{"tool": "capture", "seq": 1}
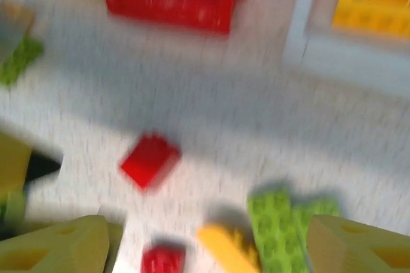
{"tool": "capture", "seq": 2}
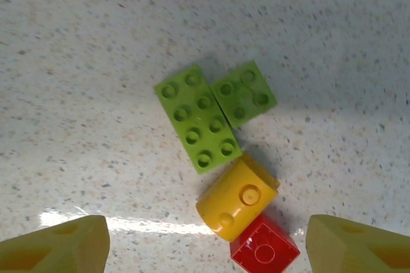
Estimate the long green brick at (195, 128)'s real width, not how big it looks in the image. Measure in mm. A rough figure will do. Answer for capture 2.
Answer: About 31mm.
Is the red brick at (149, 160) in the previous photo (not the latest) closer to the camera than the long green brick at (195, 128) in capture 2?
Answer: No.
